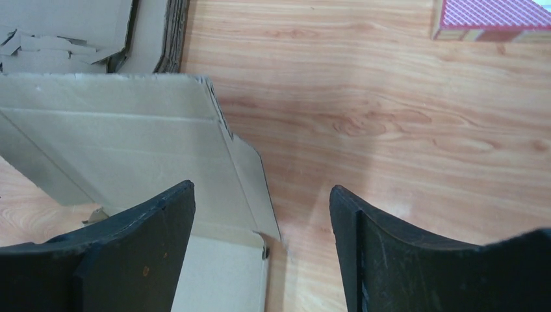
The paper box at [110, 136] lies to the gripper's left.
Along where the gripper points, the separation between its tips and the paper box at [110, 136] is 5.4 centimetres.
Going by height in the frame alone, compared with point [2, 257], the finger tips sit higher.
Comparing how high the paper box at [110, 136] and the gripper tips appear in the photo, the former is higher.
